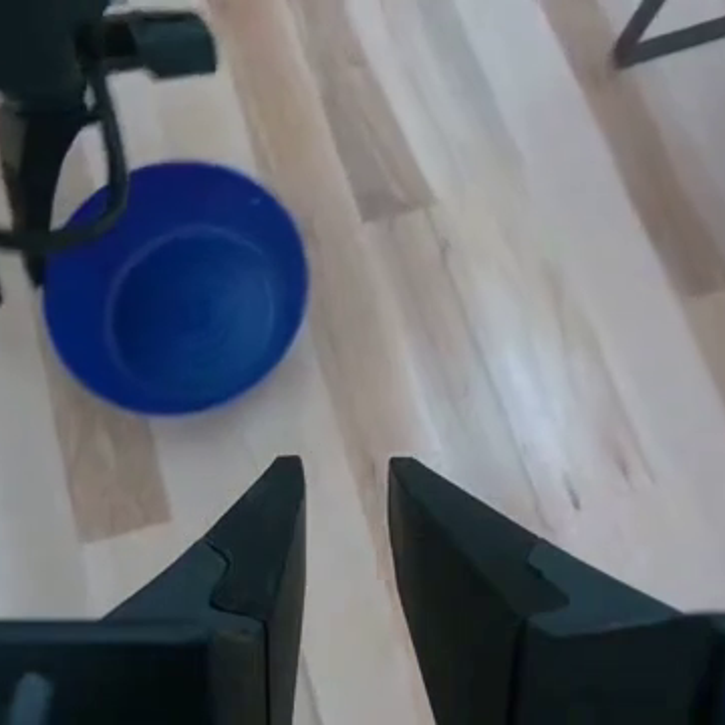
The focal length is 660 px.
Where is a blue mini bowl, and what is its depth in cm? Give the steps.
Position in the image: (174, 299)
Edge pixels: (88, 388), (272, 199)
Size in the image = √((272 − 88)² + (388 − 199)²) = 264 px
Actual size ≈ 12.7 cm
Depth = focal length × actual size / size in the image = 660 × 12.7 / 264 = 31.8 cm
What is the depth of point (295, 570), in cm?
7.9
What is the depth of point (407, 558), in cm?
9.2
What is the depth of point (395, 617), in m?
0.29
